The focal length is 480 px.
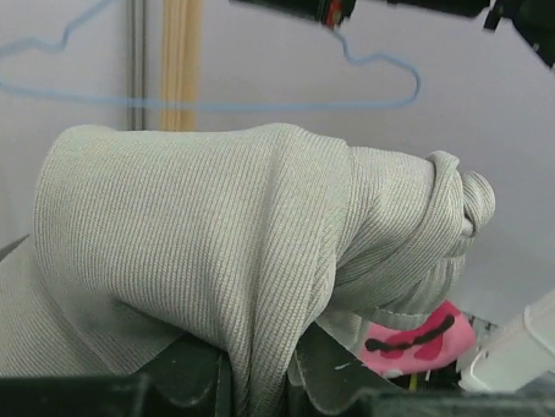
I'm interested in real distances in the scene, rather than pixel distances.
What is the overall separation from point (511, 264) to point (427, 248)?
0.79 meters

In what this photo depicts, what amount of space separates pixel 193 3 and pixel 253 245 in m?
0.52

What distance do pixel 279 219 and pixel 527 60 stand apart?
0.72 meters

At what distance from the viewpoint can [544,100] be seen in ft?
2.30

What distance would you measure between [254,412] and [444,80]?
75.0 centimetres

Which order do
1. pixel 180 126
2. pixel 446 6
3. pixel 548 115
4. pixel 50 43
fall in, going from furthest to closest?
pixel 50 43 → pixel 548 115 → pixel 180 126 → pixel 446 6

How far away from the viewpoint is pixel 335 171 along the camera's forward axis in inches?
4.18

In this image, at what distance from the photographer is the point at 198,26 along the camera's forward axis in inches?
22.30

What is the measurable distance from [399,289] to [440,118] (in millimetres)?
700

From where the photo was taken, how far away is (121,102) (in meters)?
1.00

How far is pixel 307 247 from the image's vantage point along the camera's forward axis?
3.56 inches

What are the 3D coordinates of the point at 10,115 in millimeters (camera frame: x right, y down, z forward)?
(-437, -152, 766)

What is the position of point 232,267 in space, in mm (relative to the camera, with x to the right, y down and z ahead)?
(-8, 11, 88)

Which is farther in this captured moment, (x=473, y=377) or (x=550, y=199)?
(x=550, y=199)

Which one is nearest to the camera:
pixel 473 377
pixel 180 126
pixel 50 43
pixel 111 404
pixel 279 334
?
pixel 111 404

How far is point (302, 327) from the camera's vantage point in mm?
87

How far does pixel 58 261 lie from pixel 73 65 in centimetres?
85.9

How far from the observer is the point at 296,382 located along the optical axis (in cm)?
7.4

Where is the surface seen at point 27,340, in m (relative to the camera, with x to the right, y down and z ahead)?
(-0.061, 0.032, 0.112)

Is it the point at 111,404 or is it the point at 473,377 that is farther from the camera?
the point at 473,377

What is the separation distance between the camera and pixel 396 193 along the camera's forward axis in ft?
0.38

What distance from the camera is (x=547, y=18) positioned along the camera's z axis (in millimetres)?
358
